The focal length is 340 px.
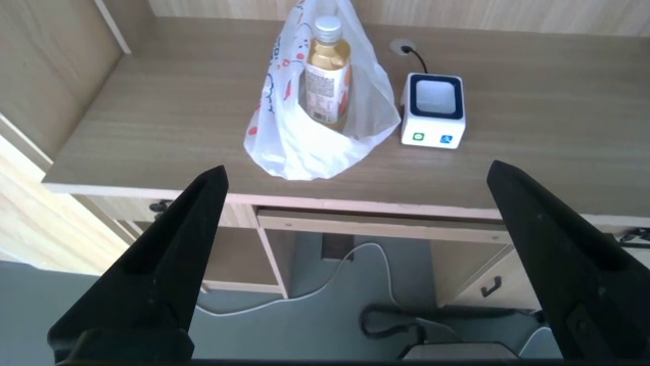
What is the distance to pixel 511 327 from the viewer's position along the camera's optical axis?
3.541ft

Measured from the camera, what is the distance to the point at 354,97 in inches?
24.06

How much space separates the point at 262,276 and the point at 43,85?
72.1cm

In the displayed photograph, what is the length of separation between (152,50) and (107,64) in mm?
93

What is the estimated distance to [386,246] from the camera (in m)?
1.232

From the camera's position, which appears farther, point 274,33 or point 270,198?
point 274,33

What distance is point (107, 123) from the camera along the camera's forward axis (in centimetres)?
59.8

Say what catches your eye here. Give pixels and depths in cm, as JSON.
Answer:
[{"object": "bag", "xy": [315, 101], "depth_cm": 55.2}]

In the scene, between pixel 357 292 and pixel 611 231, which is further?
pixel 357 292

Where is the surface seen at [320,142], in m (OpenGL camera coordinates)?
(-0.008, 0.053, -0.458)

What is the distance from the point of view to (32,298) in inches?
44.94

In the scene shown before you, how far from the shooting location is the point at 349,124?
588mm

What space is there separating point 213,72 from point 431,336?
38.36 inches

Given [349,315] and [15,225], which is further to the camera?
[349,315]

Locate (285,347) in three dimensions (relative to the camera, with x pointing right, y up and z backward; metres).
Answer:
(-0.124, -0.506, -1.037)

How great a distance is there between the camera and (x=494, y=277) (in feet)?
2.609

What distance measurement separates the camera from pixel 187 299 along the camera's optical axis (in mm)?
95

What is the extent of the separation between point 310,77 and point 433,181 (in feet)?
0.820
